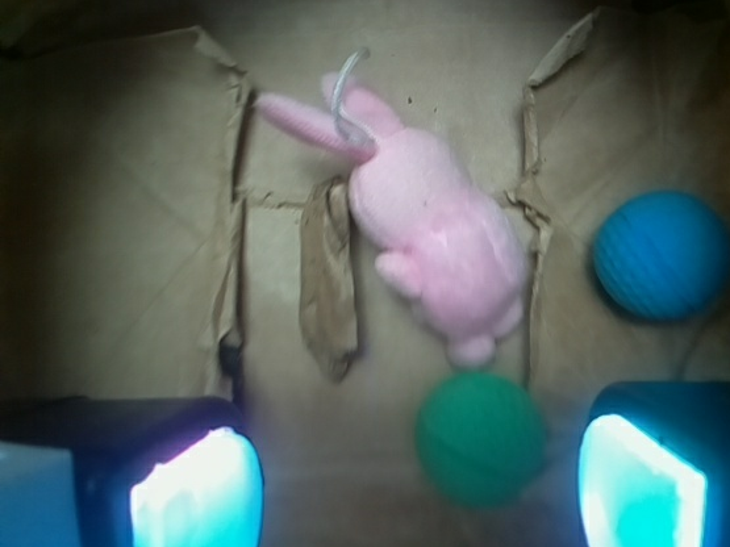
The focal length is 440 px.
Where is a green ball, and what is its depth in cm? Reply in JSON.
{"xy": [482, 435], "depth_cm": 12.0}
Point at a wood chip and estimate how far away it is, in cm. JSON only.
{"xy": [326, 283], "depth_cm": 13.4}
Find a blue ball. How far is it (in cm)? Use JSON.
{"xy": [662, 255], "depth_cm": 12.0}
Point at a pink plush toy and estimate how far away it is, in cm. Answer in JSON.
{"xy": [434, 242], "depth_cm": 11.9}
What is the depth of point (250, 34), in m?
0.15
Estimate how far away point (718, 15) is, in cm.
12.9
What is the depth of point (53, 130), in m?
0.15
